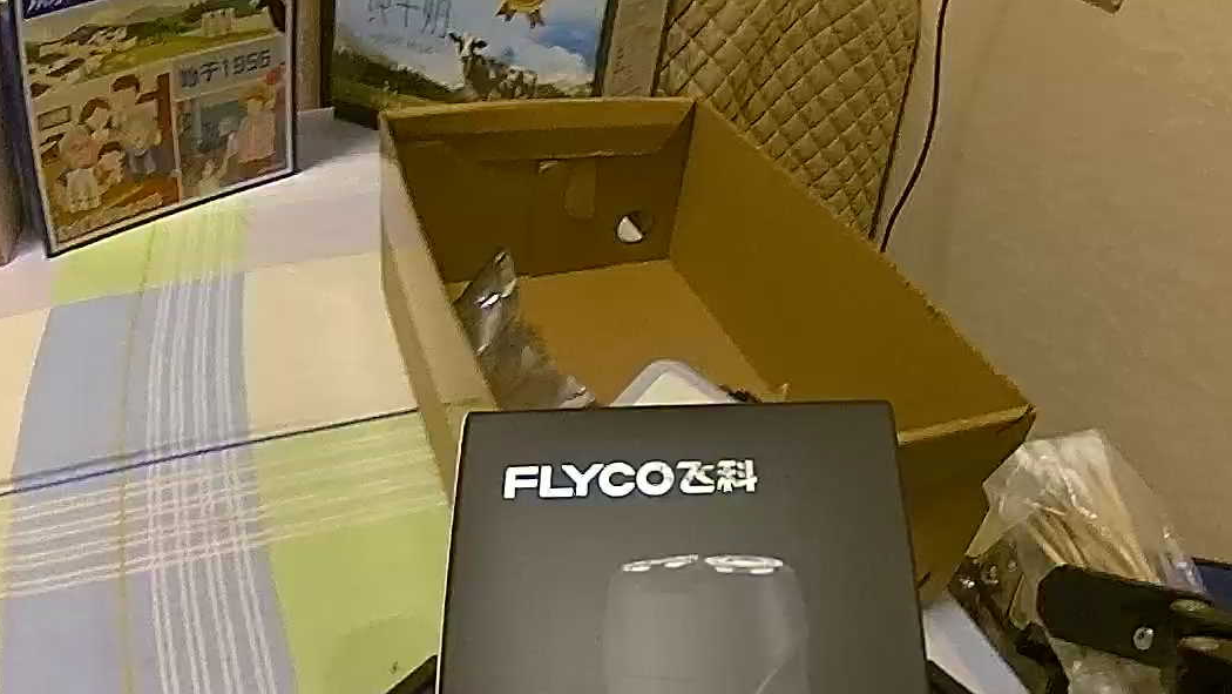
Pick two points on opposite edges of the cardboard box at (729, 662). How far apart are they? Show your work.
Actual size ≈ 7.4 cm
Edges: (443, 647), (924, 673)
Size in the image = √((924 − 443)² + (673 − 647)²) = 482 px
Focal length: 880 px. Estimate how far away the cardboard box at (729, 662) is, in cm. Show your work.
Depth = focal length × actual size / size in the image = 880 × 7.4 / 482 = 13.5 cm
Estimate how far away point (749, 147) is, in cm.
50.4
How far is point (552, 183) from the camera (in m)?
0.544
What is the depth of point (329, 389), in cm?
47.5
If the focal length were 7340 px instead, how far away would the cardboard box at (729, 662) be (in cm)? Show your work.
Depth = focal length × actual size / size in the image = 7340 × 7.4 / 482 = 112.7 cm
